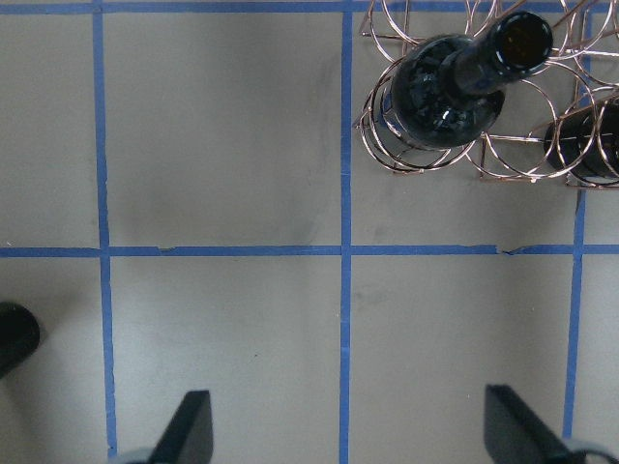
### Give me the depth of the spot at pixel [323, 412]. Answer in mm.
About 469 mm

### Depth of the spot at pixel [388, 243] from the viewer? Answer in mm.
About 453 mm

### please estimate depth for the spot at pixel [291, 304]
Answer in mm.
About 458 mm

